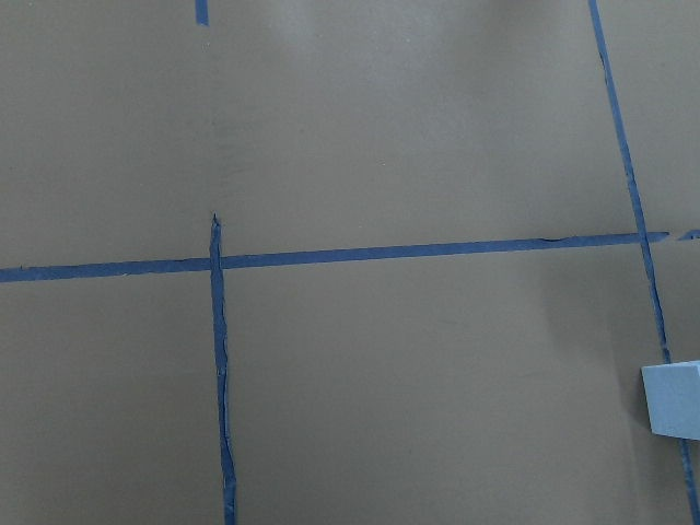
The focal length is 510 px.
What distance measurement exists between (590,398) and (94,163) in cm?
45.7

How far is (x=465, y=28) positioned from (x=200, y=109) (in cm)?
26.5

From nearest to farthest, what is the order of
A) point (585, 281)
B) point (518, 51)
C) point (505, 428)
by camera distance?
point (505, 428), point (585, 281), point (518, 51)

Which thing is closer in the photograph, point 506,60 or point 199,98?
point 199,98

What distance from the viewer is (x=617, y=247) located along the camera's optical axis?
48.4cm

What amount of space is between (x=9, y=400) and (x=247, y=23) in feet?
1.15

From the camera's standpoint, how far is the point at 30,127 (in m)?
0.39

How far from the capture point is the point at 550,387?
442 millimetres

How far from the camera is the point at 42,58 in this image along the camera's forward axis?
39.7cm

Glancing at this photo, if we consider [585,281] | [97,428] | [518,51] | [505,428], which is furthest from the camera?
[518,51]

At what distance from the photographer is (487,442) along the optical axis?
420 millimetres

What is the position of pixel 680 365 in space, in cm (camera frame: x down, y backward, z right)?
(8.4, -42.4, 27.6)

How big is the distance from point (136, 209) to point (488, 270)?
29.6 centimetres

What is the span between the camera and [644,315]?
477 millimetres

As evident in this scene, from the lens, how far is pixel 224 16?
0.44 metres

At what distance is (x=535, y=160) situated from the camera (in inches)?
18.93

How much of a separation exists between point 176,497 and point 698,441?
456 millimetres

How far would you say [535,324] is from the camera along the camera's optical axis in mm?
450

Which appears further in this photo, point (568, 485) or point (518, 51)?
point (518, 51)

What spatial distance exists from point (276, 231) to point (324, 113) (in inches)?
4.51

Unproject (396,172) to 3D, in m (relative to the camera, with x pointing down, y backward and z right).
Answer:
(-0.082, -0.447, 0.040)

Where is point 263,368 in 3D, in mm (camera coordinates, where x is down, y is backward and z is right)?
(79, -392, -67)

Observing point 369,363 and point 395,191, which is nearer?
point 369,363
